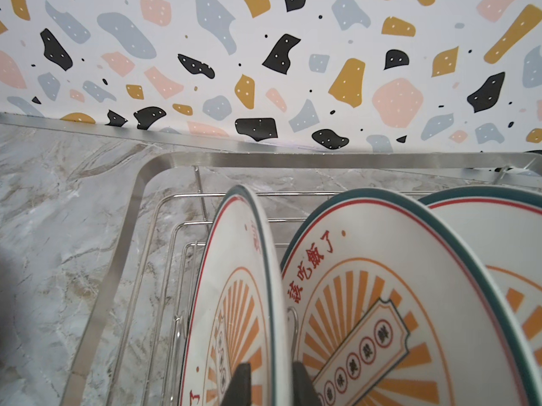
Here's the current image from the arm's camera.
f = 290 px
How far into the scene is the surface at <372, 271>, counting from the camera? ~14.1cm
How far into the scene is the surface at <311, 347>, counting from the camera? ~17.8cm
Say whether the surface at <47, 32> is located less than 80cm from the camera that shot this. yep
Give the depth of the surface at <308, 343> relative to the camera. ~18.3cm
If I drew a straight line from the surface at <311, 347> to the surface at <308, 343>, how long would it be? ~0.5cm
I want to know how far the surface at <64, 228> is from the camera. ~29.7cm
